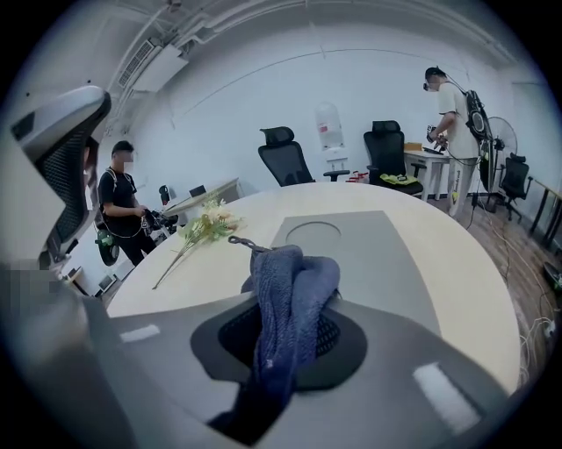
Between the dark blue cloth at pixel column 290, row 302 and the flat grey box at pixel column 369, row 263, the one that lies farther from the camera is the flat grey box.
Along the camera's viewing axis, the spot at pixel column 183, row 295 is 201 mm out.
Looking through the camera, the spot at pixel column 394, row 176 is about 1247 mm away.
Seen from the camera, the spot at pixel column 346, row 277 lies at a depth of 125 mm.
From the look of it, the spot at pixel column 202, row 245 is 349 mm from the camera.
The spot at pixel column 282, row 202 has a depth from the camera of 495 mm.
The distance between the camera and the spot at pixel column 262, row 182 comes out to 1929 mm.
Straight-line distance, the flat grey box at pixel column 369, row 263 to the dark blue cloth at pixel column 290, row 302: 110 mm.
